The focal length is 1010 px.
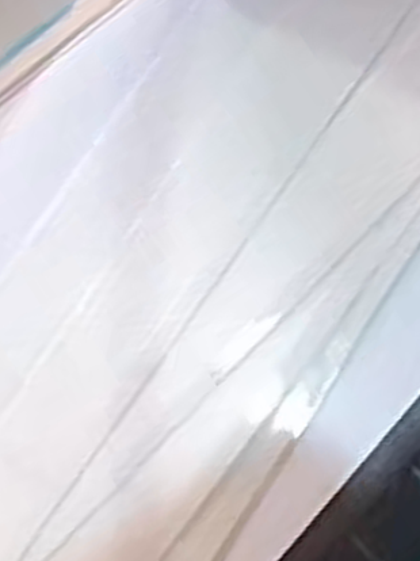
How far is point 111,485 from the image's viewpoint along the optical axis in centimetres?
27.8

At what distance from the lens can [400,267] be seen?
0.297 m

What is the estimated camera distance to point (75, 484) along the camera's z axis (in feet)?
0.912

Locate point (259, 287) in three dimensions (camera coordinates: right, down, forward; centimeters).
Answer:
(1.4, 0.2, 29.4)

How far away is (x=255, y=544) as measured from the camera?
0.278 meters

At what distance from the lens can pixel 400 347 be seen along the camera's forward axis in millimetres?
292

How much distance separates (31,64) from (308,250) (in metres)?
0.102

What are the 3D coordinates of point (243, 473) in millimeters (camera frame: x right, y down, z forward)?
(9, 51, 282)

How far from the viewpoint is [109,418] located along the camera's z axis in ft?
0.927

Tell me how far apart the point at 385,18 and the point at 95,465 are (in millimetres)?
159

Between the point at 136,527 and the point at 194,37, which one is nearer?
the point at 136,527

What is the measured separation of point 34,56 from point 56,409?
0.355ft

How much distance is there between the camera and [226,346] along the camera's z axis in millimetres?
290

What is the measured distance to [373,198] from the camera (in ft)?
0.988

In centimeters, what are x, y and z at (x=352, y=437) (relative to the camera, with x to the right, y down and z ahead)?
(3.9, 4.2, 28.5)

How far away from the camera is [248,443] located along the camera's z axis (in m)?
0.284

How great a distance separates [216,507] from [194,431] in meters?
0.020

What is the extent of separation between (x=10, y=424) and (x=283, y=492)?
0.076 meters
